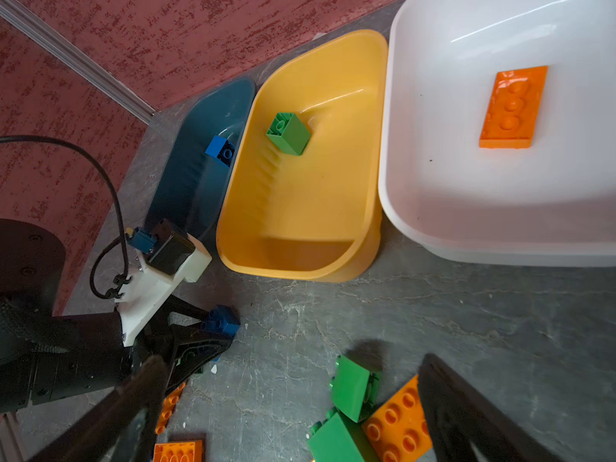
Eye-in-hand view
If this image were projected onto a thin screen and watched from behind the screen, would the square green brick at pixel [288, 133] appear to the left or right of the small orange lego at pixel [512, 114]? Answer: right
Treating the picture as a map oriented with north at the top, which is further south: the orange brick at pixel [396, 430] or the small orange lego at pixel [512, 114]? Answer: the orange brick
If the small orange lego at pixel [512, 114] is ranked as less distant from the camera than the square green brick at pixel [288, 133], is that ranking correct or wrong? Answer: correct
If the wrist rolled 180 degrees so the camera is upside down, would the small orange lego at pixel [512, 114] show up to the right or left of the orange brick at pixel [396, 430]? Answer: left
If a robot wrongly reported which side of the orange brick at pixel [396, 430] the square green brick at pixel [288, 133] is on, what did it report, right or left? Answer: right
